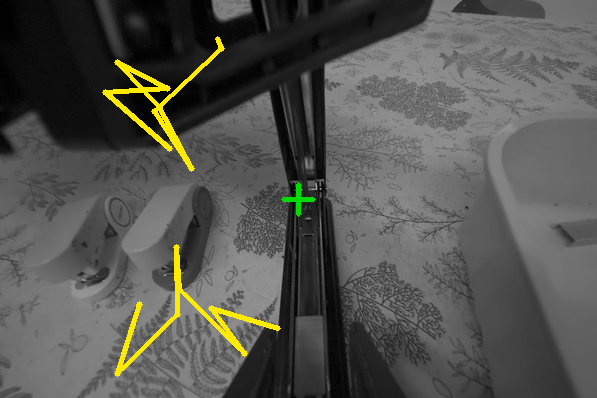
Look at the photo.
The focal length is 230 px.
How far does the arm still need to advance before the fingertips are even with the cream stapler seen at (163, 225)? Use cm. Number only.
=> 5.1
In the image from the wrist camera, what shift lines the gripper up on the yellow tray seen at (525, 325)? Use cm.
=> 7.9 right and 1.1 up
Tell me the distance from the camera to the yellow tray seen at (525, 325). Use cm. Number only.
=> 8.6
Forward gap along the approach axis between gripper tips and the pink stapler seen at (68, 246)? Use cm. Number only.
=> 4.3
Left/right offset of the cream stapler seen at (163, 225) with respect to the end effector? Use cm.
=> 8.2 left
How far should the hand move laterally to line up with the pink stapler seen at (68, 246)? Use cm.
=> 13.1 left
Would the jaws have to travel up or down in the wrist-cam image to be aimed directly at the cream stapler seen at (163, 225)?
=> up
